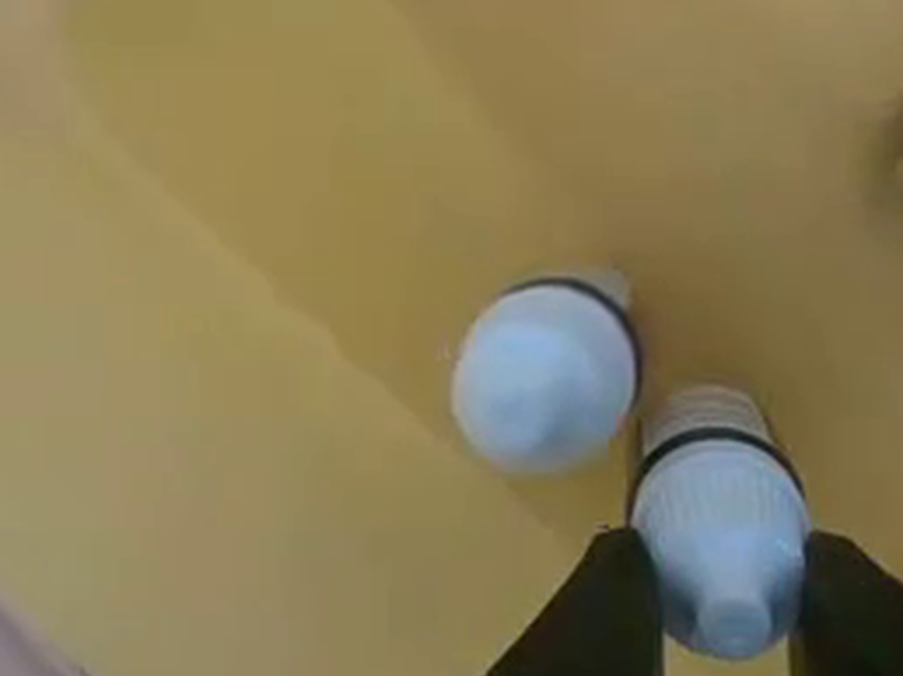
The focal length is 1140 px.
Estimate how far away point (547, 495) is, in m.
0.148
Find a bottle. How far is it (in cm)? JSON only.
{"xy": [547, 376], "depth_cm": 10.1}
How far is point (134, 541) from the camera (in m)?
0.153
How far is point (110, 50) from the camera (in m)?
0.143
